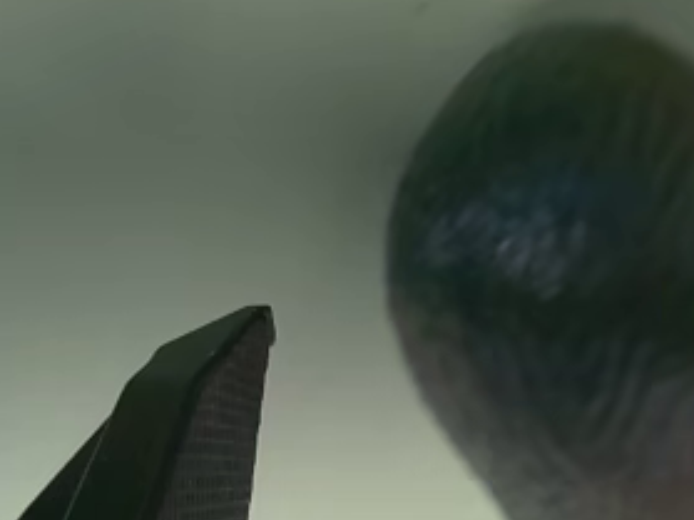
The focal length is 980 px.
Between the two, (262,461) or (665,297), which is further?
(262,461)

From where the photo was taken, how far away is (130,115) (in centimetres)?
15.1

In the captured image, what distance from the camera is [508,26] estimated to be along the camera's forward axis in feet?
0.484

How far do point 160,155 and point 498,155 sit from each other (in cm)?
5.3

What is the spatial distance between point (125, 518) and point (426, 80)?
8.6 cm

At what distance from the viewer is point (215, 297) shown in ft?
0.519

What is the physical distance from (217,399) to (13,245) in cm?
6.3

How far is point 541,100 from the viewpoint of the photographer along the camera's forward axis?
13.0 cm

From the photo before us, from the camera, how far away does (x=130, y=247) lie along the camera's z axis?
0.511 feet

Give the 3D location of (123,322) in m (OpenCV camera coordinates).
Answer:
(-0.034, 0.010, 0.159)

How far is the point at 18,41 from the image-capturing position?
148 mm

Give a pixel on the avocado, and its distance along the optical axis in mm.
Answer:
(590, 297), 123 mm

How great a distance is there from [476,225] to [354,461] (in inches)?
2.17

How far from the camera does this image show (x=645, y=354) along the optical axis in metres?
0.124

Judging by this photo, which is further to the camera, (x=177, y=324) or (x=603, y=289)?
(x=177, y=324)

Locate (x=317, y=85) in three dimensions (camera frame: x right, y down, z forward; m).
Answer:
(-0.004, -0.026, 0.150)

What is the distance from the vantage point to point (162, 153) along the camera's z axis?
0.499 feet
